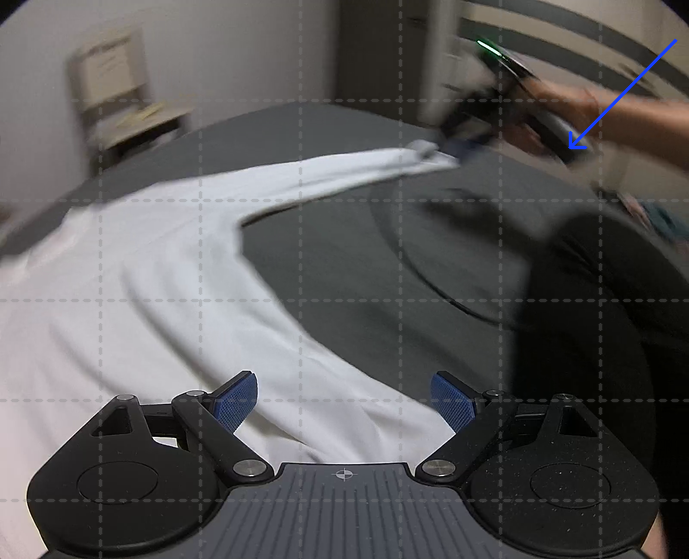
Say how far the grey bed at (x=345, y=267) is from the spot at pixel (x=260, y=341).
Somewhere around 11.2 cm.
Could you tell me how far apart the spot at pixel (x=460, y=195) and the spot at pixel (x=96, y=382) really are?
Looks like 47.1 cm.
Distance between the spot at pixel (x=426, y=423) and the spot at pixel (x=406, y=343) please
They're about 6.5 cm apart.
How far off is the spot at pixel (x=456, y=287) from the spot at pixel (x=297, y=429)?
Estimated: 17.8 cm.
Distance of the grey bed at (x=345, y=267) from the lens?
Around 30.0 cm.
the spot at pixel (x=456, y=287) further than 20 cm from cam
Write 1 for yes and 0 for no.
1
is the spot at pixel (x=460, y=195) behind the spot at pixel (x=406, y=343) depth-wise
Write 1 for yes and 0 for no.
1
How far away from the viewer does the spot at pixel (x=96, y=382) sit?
Approximately 20.1 cm.
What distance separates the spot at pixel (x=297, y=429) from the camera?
17.7 cm or so.
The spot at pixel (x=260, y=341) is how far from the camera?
Estimated at 23.0 cm.
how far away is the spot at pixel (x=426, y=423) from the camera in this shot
It's roughly 17.9 cm from the lens.
